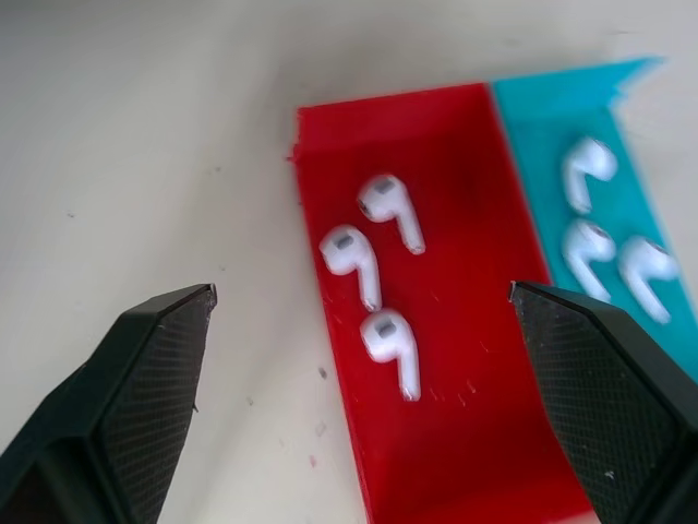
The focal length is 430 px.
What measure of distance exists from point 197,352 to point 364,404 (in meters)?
0.10

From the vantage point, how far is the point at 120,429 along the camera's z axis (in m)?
0.06

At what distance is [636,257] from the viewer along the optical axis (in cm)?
18.6

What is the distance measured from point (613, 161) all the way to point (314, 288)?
0.506ft

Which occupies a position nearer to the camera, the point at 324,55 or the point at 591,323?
the point at 591,323

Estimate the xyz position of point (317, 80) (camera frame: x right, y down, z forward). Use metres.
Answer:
(-0.012, -0.087, 0.206)

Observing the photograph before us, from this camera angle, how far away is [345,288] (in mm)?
184

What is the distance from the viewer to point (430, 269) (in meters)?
0.19

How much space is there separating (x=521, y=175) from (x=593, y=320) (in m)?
0.14

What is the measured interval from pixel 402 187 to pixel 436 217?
0.02 m

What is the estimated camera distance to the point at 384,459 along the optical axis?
167mm

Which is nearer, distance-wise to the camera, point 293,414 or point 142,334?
point 142,334

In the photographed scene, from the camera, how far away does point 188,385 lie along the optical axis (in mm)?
86

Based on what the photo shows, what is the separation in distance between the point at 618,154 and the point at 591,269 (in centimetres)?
6.3

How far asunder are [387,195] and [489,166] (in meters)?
0.05

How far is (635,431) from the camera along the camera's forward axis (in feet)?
0.20

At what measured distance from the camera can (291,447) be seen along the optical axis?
176mm

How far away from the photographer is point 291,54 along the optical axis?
207mm

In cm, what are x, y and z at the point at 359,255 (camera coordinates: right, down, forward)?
(0.7, -0.2, 17.9)

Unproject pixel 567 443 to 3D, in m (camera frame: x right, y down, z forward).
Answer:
(0.042, 0.034, 0.080)

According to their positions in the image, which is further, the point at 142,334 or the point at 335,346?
the point at 335,346
